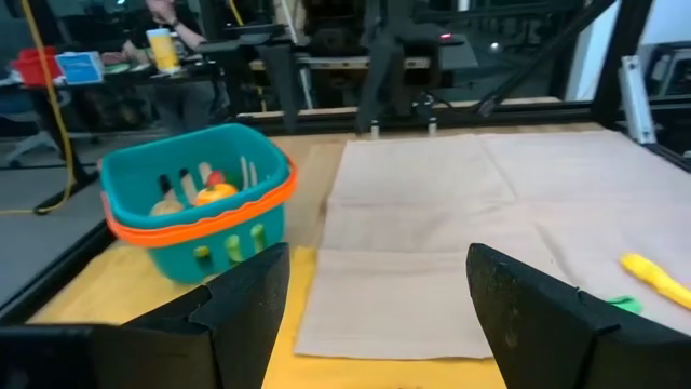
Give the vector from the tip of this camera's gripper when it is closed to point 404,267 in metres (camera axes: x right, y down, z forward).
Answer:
(0.043, 0.047, 0.224)

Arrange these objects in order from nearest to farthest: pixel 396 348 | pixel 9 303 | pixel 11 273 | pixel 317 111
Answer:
pixel 396 348 < pixel 9 303 < pixel 317 111 < pixel 11 273

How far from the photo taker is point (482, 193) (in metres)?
0.443

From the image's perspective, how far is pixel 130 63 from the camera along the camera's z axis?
202.6 centimetres

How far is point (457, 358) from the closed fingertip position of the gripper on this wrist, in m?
0.181

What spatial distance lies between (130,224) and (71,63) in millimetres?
2181

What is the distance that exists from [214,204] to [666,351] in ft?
0.955

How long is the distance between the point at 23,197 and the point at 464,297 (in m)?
3.229

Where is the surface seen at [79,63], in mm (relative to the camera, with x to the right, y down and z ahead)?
(-1442, -721, 1849)

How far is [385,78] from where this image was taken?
29.6cm

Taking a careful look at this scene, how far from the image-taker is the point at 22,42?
9.444 ft

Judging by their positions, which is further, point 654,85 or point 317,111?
point 654,85

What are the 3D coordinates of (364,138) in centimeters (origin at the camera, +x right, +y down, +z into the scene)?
(2.9, -10.9, 64.6)

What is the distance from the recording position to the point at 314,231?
1.320 feet

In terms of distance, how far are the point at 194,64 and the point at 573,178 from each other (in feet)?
6.662

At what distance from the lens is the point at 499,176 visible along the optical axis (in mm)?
480

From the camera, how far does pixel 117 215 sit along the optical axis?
0.904 ft

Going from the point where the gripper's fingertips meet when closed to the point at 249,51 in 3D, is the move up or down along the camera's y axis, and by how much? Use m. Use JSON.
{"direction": "up", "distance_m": 0.156}

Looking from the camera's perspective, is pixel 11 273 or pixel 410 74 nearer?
pixel 410 74

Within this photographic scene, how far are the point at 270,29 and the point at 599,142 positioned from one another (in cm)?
53.2

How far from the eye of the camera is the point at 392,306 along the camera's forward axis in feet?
0.962

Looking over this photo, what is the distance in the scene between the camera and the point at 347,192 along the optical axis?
18.62 inches

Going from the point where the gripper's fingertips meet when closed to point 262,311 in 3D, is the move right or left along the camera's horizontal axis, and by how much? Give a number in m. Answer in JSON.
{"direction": "left", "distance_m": 0.030}

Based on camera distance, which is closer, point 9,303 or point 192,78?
point 9,303

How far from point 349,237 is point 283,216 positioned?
76 millimetres

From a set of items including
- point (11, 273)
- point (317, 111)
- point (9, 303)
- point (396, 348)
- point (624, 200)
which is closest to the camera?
point (396, 348)

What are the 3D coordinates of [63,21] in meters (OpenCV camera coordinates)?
(-2.409, -1.492, 2.918)
